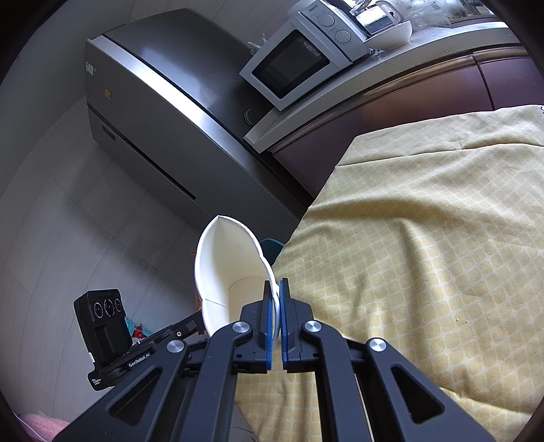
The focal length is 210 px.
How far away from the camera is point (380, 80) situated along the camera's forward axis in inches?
12.74

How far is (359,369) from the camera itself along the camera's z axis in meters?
0.06

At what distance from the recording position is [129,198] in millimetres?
1205

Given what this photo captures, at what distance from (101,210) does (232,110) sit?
3.780 feet

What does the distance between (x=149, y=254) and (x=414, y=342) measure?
4.960ft

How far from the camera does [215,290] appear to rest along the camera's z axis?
4.97 inches

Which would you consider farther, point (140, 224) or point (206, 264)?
point (140, 224)

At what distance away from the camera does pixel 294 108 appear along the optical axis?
58.4 centimetres

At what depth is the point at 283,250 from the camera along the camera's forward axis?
0.973 feet

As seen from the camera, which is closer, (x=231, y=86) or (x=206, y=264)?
(x=206, y=264)

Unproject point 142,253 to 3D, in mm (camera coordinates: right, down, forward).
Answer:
(-908, 122, 1241)

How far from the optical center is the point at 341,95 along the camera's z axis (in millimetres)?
407

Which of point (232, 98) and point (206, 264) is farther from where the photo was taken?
point (232, 98)

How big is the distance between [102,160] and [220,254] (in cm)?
163.1

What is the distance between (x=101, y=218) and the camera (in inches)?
42.28

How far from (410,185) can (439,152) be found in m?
0.07

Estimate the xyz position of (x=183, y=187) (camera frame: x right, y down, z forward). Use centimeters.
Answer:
(-47.8, -25.3, 100.9)

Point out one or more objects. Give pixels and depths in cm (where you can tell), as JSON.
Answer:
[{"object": "grey refrigerator", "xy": [153, 112], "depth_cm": 58.8}, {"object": "crushed white paper cup", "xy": [228, 269], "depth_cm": 13.5}, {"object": "floor", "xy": [85, 238]}]
